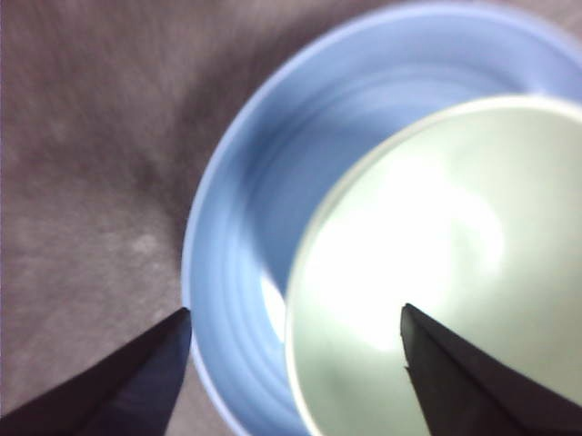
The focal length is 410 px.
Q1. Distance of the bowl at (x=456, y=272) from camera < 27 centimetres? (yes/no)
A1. yes

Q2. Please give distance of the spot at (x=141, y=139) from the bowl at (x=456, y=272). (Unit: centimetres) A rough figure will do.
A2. 15 centimetres

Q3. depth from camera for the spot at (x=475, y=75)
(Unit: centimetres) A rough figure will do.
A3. 17 centimetres

